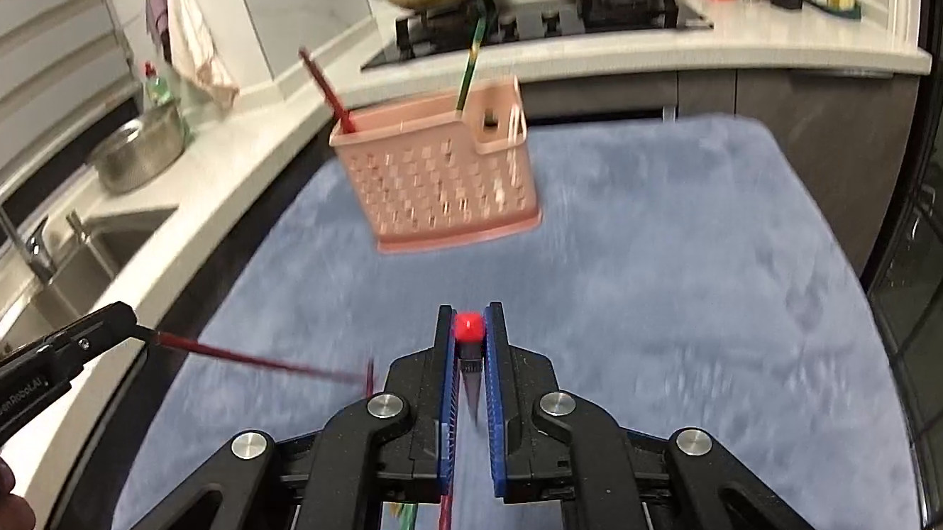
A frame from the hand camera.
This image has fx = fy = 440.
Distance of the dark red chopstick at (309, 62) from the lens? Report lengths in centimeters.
It's 42.2 centimeters away.

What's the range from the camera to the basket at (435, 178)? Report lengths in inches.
16.8 inches, roughly.

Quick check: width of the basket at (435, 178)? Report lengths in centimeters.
17.8 centimeters or so.

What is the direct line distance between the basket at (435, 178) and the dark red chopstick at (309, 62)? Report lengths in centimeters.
18.3 centimeters

